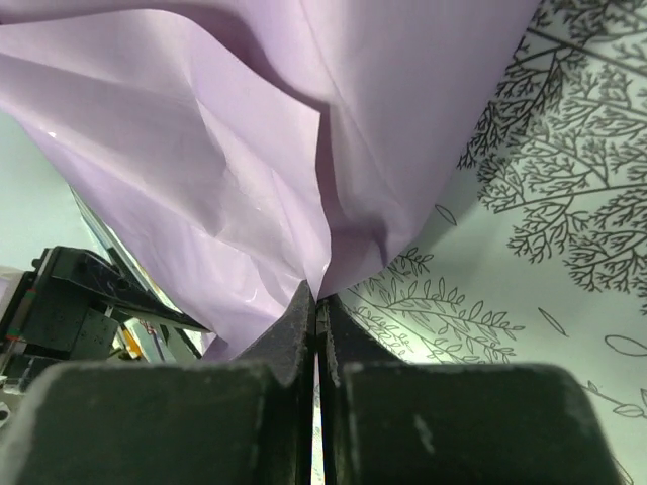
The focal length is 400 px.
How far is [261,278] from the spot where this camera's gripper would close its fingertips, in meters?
0.052

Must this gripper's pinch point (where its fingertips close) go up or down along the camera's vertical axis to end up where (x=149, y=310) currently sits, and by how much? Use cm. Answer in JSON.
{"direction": "down", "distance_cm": 3.2}

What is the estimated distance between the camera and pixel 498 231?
97mm

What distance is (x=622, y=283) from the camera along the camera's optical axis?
80 mm

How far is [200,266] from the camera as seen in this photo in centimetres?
22.5

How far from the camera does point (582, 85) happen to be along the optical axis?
2.80 inches

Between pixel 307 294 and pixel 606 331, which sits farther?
pixel 307 294

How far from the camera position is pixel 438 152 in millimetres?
93

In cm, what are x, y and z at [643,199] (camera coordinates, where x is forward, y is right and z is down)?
(7.1, 5.9, -0.8)

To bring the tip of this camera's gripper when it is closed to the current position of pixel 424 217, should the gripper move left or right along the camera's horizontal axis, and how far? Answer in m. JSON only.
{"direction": "right", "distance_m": 0.030}

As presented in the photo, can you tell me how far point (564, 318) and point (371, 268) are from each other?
5.4cm

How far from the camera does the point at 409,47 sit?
0.251 feet

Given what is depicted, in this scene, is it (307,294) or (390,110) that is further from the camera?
(307,294)

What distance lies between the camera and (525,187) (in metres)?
0.087

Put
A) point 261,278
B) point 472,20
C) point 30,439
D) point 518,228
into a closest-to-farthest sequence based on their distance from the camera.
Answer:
1. point 30,439
2. point 472,20
3. point 518,228
4. point 261,278

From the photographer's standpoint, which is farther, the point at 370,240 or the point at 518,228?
the point at 370,240

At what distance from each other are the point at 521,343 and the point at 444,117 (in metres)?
0.064

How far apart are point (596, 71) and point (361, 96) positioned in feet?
0.142

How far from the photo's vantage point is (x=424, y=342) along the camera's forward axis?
138 millimetres

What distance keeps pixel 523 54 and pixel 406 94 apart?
23 millimetres

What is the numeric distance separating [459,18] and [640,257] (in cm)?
5.7

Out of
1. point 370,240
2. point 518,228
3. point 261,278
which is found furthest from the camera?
point 261,278

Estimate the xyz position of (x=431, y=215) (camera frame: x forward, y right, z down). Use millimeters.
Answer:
(111, 31, -8)

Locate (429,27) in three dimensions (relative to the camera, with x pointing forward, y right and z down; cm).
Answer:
(7.3, 2.0, -4.0)

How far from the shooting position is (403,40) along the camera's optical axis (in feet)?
0.248

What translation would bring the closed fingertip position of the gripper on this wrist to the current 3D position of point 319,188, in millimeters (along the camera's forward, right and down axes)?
(-40, 2, -33)
